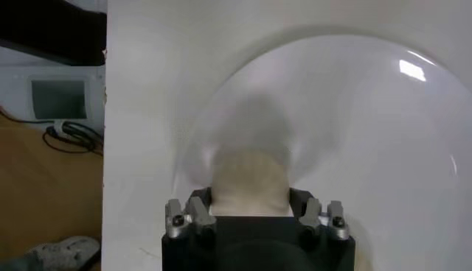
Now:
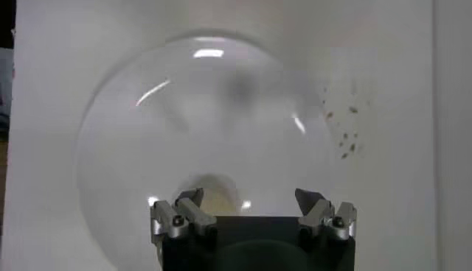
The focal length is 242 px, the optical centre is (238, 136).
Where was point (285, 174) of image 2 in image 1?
[433, 214]
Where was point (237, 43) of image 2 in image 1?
[367, 40]
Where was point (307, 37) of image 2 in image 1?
[458, 21]
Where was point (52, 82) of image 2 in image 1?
[144, 106]
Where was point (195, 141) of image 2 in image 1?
[309, 170]
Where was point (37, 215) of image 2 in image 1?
[133, 257]
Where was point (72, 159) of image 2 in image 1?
[167, 194]
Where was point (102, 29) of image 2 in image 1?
[195, 38]
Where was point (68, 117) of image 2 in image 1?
[161, 145]
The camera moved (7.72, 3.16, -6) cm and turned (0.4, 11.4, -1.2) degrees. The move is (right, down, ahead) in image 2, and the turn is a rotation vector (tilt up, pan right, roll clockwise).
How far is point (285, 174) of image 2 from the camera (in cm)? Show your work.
In image 1: (433, 214)
Lens distortion: small
With the camera's turn undone = (433, 214) rotated by (-0.4, -11.4, 1.2) degrees = (363, 209)
Shift in x = 363 - 285 = 78 px
Pixels from centre = 363 - 238 = 125 px
Depth = (focal length * move right - pixels from centre * move ahead) / shift = (242 * 7.72 - 125 * (-6)) / 78 = (1868.24 - (-750)) / 78 = 2618.24 / 78 = 33.6 cm
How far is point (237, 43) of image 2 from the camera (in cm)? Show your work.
In image 1: (367, 40)
Lens distortion: small
With the camera's turn undone = (367, 40) rotated by (-0.4, -11.4, 1.2) degrees = (312, 52)
Shift in x = 312 - 237 = 75 px
Pixels from centre = 312 - 238 = 74 px
Depth = (focal length * move right - pixels from centre * move ahead) / shift = (242 * 7.72 - 74 * (-6)) / 75 = (1868.24 - (-444)) / 75 = 2312.24 / 75 = 30.8 cm
